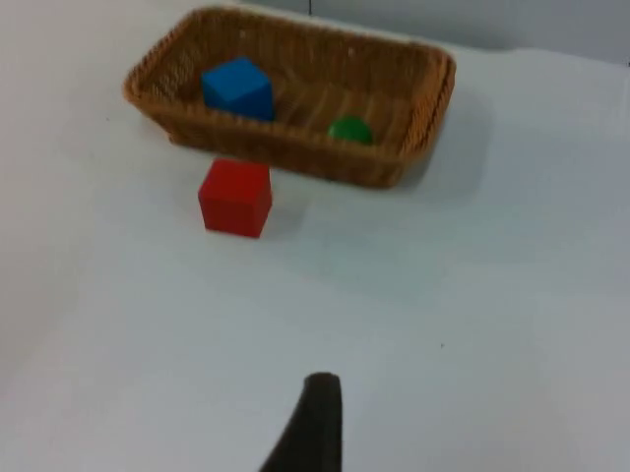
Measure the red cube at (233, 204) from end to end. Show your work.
True size ≈ 6.3 cm
Opposite edges: (229, 233), (240, 161)
Apparent size = √((240 − 229)² + (233 − 161)²) = 73 px
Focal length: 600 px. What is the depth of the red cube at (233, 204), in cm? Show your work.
Depth = focal length × true size / apparent size = 600 × 6.3 / 73 = 51.8 cm
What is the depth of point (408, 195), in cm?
56.7
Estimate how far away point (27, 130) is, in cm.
62.0
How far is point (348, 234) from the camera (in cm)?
53.5
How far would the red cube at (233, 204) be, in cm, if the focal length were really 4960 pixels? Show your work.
Depth = focal length × true size / apparent size = 4960 × 6.3 / 73 = 428.1 cm
